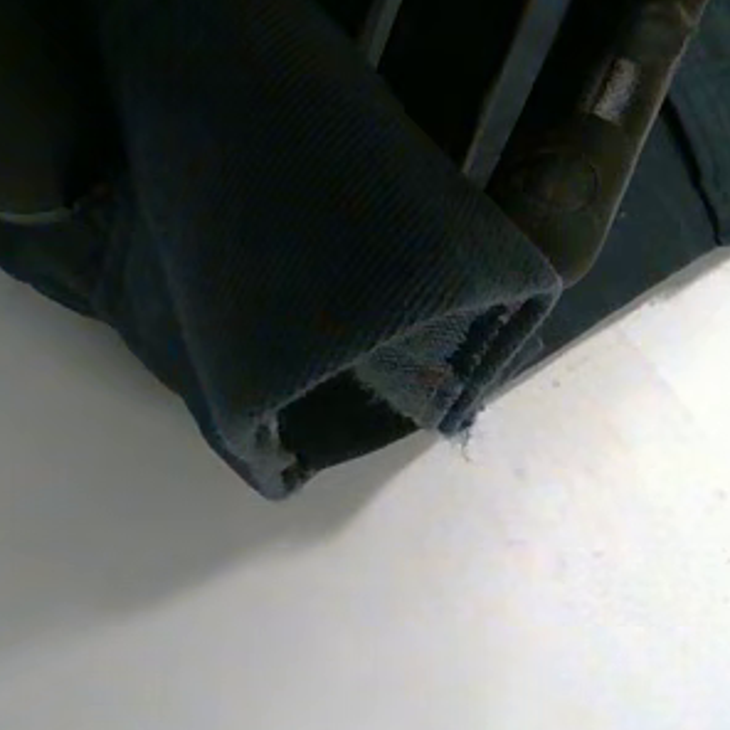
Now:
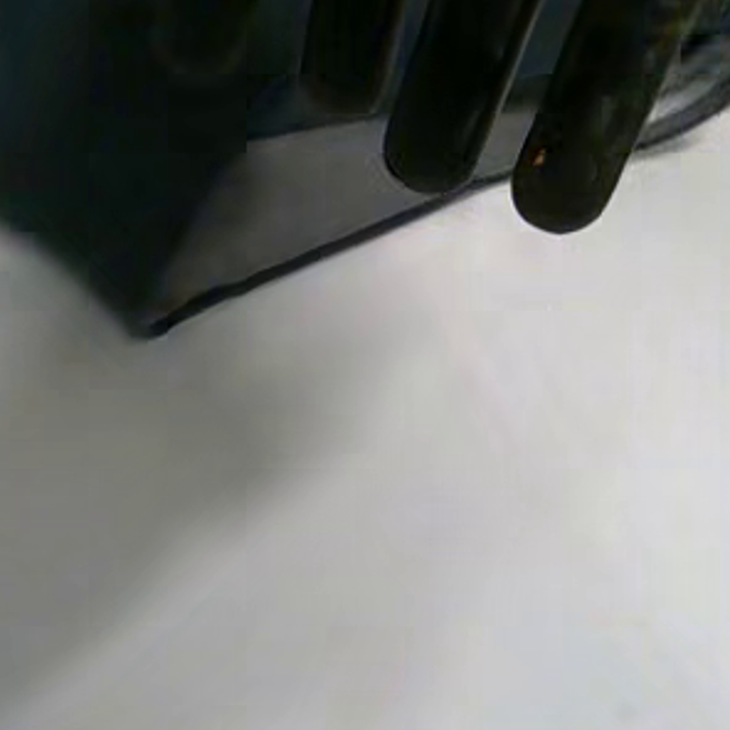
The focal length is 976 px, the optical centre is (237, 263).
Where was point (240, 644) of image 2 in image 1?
out of view
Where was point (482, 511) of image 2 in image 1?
out of view
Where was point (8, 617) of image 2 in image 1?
out of view
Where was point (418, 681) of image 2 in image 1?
out of view
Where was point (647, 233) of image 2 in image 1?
out of view
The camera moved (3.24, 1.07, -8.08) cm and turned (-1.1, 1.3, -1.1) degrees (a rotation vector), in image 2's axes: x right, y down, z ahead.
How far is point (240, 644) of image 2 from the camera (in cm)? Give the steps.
Same point in image 1: out of view, so can't triangulate
Depth ≈ 22.1 cm
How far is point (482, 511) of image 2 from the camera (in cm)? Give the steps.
Same point in image 1: out of view, so can't triangulate
Depth ≈ 27.4 cm
